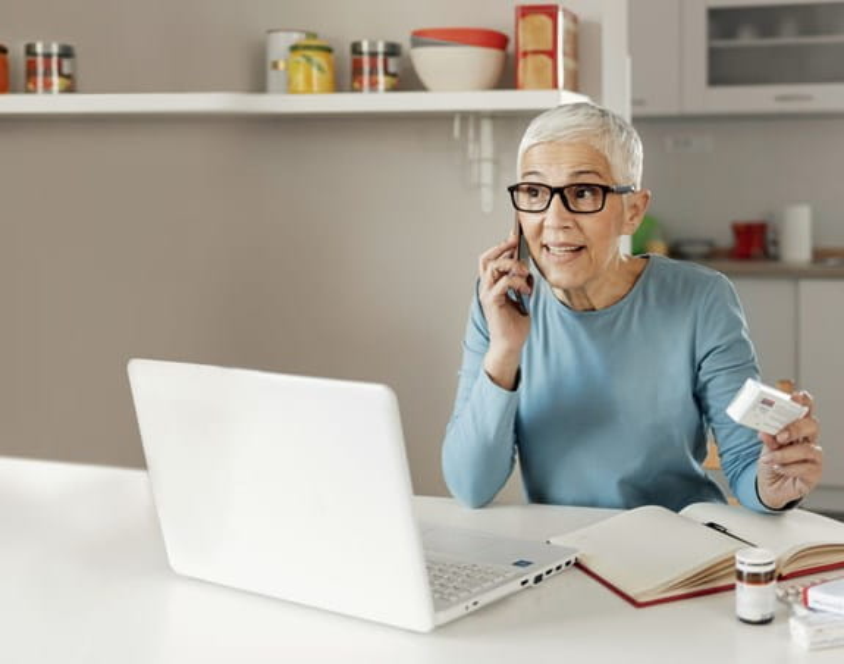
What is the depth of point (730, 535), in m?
1.545
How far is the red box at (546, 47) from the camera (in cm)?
280.9
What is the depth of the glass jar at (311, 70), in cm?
292.6
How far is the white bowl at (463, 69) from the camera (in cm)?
285.2
